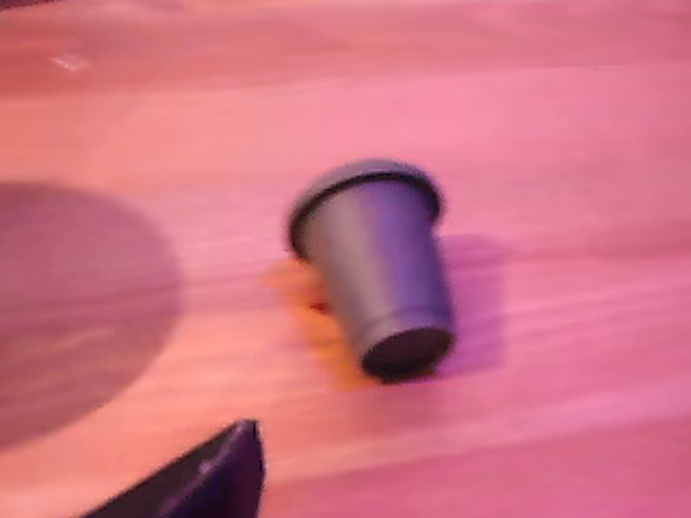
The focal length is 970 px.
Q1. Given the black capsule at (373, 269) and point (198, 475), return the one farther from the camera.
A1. The black capsule at (373, 269) is deeper.

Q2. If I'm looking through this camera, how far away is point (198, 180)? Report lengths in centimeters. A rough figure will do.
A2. It's roughly 27 cm from the lens.

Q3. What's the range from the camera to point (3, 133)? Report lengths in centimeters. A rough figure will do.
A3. The camera is 28 cm from point (3, 133).

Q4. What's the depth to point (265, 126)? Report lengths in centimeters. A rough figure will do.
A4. About 29 cm from the camera.

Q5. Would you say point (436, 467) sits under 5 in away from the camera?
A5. no

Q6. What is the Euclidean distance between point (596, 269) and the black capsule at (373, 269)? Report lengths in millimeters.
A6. Looks like 70 mm.

